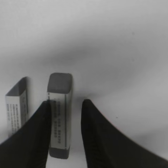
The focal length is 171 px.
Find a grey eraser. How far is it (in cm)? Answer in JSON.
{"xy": [60, 115], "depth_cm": 12.1}
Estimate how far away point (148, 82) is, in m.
0.121
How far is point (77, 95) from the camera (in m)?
0.127
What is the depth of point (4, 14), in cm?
11.1
